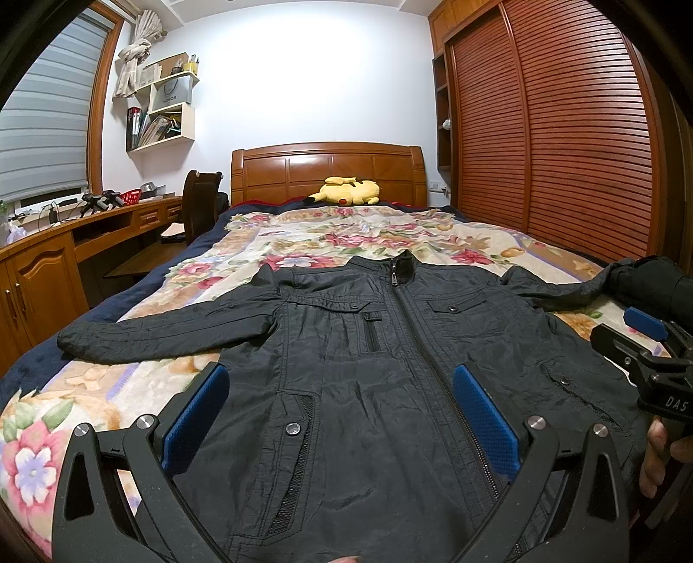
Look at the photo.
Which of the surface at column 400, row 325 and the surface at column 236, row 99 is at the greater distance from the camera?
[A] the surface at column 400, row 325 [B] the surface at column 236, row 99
[B] the surface at column 236, row 99
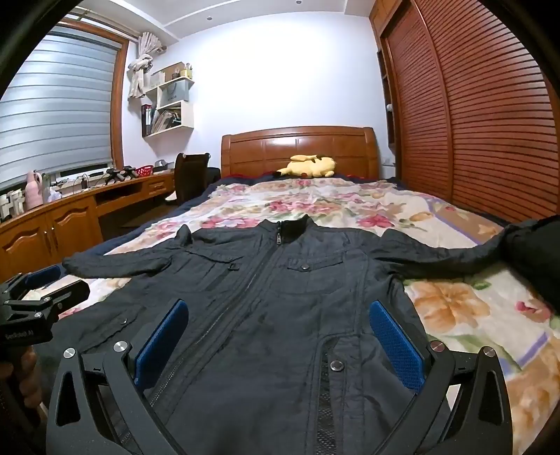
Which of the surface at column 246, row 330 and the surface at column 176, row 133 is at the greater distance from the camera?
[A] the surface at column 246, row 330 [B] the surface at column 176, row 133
[B] the surface at column 176, row 133
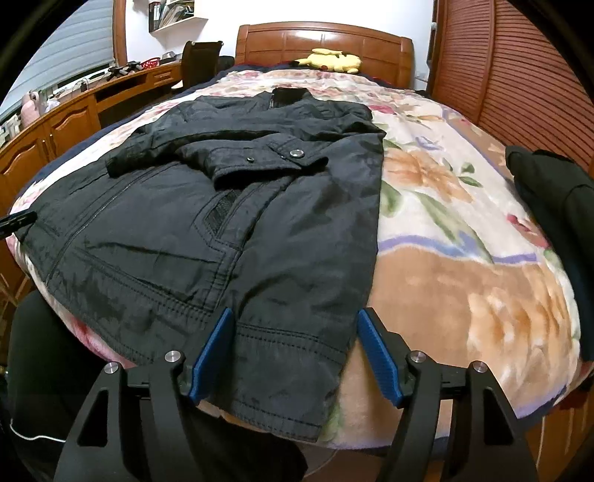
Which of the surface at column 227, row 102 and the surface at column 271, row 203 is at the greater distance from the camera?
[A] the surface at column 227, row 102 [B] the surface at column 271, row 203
[A] the surface at column 227, row 102
